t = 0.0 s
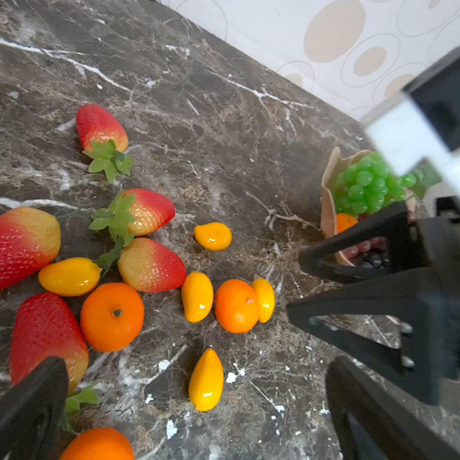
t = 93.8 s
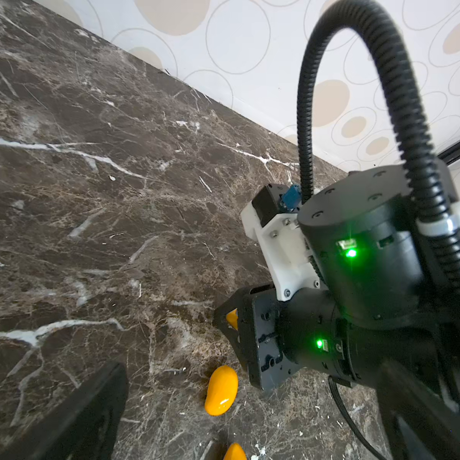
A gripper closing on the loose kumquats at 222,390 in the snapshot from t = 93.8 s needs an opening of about 27 mm.
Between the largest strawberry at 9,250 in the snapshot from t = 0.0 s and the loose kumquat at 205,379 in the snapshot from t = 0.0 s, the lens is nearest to the largest strawberry.
